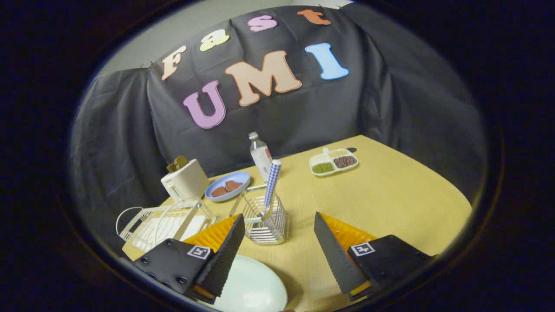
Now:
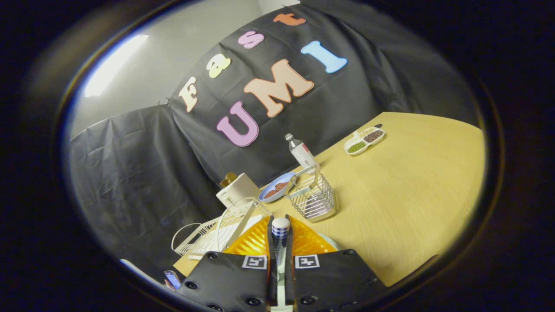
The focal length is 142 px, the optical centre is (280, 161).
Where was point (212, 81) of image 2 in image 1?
[199, 54]
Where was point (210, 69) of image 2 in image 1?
[203, 42]
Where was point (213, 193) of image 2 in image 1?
[160, 173]
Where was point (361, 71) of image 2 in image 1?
[358, 87]
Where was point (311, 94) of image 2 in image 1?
[294, 94]
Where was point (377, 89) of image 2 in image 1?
[365, 109]
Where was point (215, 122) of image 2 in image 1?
[184, 96]
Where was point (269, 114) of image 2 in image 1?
[242, 102]
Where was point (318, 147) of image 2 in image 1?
[281, 150]
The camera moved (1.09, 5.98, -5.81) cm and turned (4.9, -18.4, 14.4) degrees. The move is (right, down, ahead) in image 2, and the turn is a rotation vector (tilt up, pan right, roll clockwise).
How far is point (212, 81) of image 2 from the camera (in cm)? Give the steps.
Match in image 1: (199, 54)
Lens distortion: too large to triangulate
Depth by eye ≈ 88.1 cm
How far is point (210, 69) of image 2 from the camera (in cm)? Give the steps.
Match in image 1: (203, 42)
Lens distortion: too large to triangulate
Depth by eye ≈ 84.4 cm
